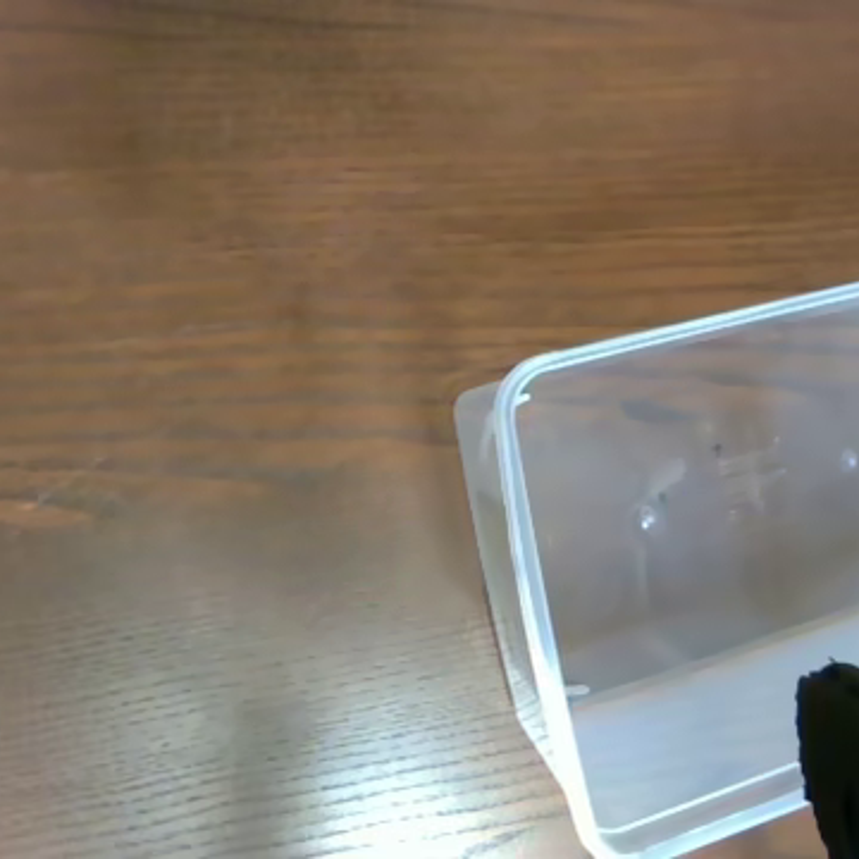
Measured against the claw, the container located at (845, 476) lies right.
In the gripper's forward direction, the gap from the tips to the container measures 28.3 cm.
